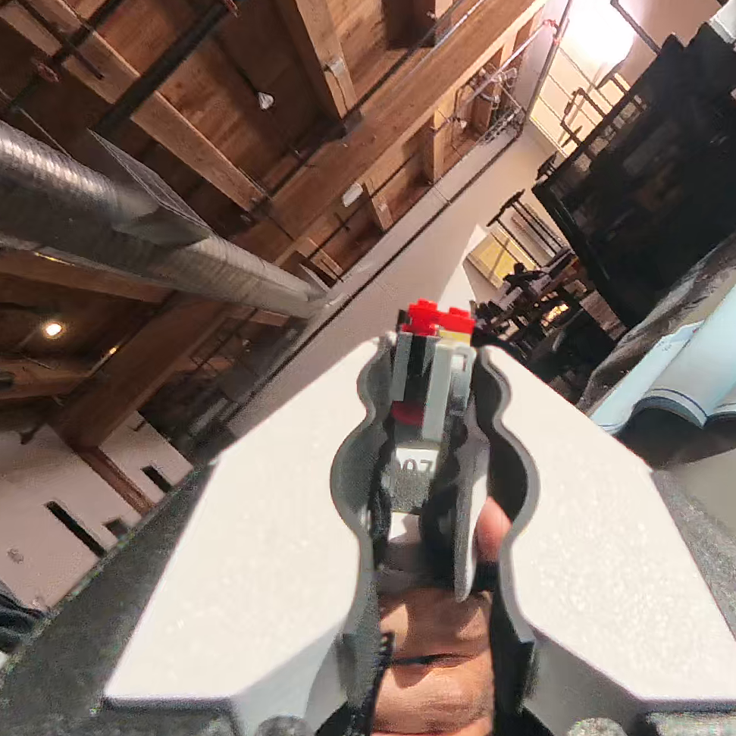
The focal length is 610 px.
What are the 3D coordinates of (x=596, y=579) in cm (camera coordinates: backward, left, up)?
(-7.3, -3.0, -2.7)

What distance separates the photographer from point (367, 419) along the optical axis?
10.7 centimetres

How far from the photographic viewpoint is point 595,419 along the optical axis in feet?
1.59

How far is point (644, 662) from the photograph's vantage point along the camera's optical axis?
6.2cm

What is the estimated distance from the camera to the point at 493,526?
179 millimetres

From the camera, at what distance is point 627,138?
4.401ft

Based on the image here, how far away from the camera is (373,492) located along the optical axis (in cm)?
15.9

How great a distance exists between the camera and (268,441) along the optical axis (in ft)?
0.33

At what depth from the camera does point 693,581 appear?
7.1 centimetres

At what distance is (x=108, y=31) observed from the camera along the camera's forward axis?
358.2 cm
